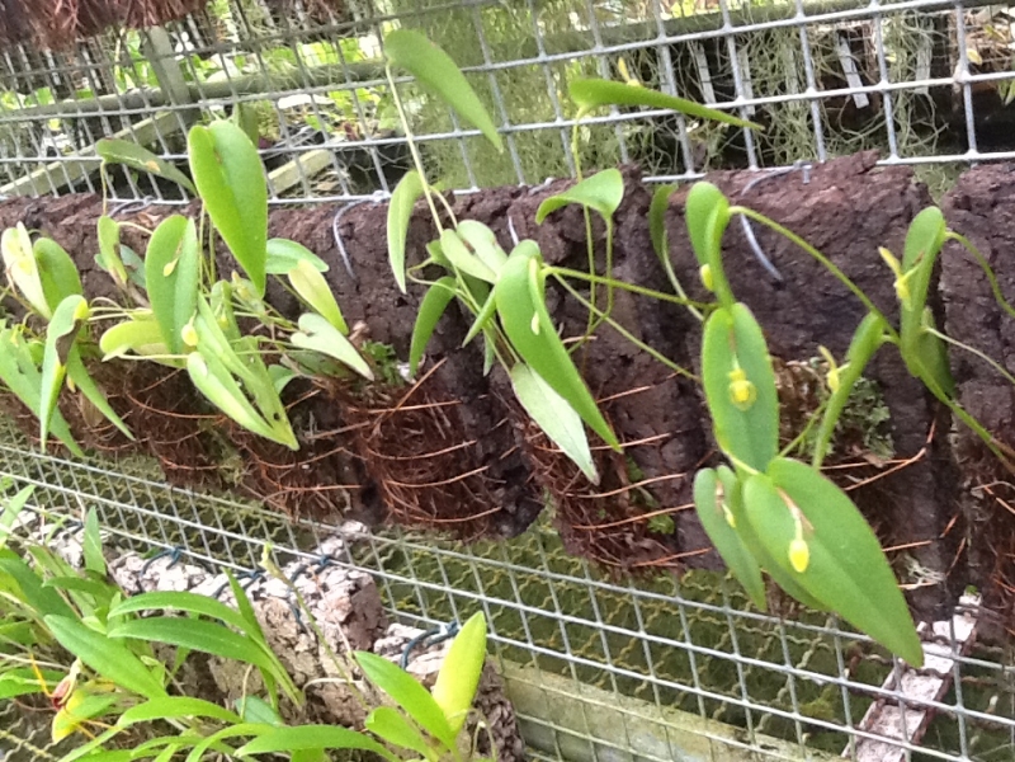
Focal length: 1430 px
how far apart pixel column 674, row 229 and the green leaf at column 830, row 551
20.7 centimeters.

Range to the green leaf at column 830, row 551?
52.7 centimeters.

How far does pixel column 973, row 297 sit from pixel column 604, row 236?
17.5 centimeters.

Work out how far pixel column 973, row 297 is from the camera's viewpoint.
61.9 centimeters.

